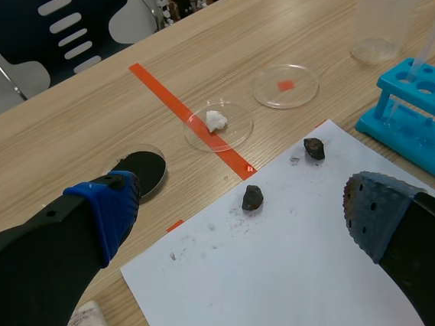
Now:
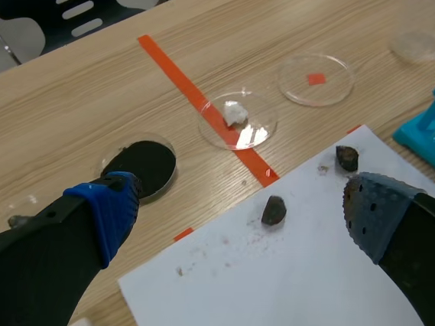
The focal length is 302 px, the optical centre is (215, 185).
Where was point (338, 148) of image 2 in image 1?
[305, 140]
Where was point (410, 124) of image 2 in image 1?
[368, 114]
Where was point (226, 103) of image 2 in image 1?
[207, 113]
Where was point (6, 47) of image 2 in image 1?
[16, 88]
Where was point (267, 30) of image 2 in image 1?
[242, 49]
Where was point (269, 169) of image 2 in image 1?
[248, 165]
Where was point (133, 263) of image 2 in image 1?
[132, 254]
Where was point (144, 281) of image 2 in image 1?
[143, 267]
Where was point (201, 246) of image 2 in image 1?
[191, 234]
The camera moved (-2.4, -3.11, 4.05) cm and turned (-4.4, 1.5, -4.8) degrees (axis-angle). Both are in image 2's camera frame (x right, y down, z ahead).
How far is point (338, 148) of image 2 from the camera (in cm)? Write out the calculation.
Same point in image 1: (305, 140)
Lens distortion: small
Corrected for the turn = (305, 140) rotated by (4.4, -1.5, 4.8) degrees = (302, 124)
Shift in x = 302 - 338 = -36 px
Pixels from centre = 302 - 215 = 87 px
Depth = (focal length * move right - pixels from centre * move ahead) / shift = (302 * (-2.4) - 87 * 4.05) / (-36) = (-724.8 - 352.35) / (-36) = -1077.15 / (-36) = 29.9 cm
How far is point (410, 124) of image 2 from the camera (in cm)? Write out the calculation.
Same point in image 1: (368, 114)
Lens distortion: small
Corrected for the turn = (368, 114) rotated by (4.4, -1.5, 4.8) degrees = (367, 103)
Shift in x = 367 - 410 = -43 px
Pixels from centre = 367 - 215 = 152 px
Depth = (focal length * move right - pixels from centre * move ahead) / shift = (302 * (-2.4) - 152 * 4.05) / (-43) = (-724.8 - 615.6) / (-43) = -1340.4 / (-43) = 31.2 cm
